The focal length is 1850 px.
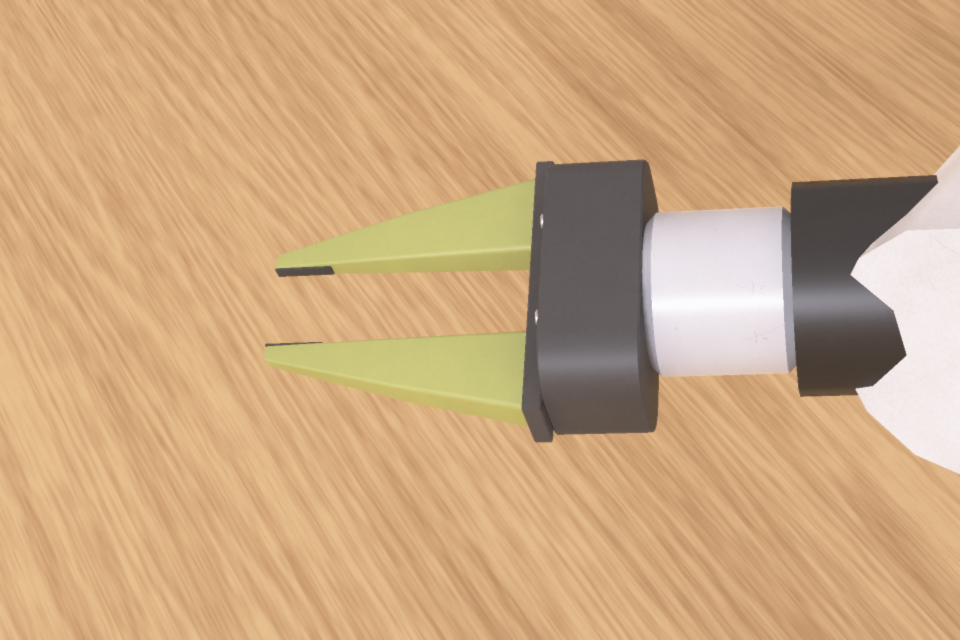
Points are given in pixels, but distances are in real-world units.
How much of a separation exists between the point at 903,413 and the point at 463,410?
5.24 inches

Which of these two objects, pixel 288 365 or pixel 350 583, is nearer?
pixel 288 365

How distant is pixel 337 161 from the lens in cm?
94.7

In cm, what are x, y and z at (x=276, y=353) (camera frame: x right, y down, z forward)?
(-6.5, 1.1, 59.2)

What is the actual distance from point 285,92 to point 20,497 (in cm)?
32.5

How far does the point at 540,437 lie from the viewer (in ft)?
1.874

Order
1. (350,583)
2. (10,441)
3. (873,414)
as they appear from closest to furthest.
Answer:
(873,414), (350,583), (10,441)

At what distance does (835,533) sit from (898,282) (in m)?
0.240

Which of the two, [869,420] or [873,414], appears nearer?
[873,414]

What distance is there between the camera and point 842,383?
55.1 centimetres

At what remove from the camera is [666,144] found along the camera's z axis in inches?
38.05

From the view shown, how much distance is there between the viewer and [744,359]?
0.558m

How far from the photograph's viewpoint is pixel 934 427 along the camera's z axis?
54.5 centimetres

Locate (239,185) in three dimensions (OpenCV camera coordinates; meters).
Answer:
(-0.120, -0.067, 0.928)

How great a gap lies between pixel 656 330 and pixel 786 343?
0.039 metres

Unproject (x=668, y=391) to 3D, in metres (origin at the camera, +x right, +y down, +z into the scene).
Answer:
(0.082, 0.031, 0.811)

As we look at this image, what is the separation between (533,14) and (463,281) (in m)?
0.259

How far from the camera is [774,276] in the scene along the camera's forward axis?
1.790ft

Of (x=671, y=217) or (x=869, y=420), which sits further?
(x=869, y=420)

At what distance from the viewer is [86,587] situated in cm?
71.2

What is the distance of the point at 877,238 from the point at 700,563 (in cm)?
23.0

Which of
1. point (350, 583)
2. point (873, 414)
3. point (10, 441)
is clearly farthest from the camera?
point (10, 441)

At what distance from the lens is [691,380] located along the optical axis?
2.682 feet
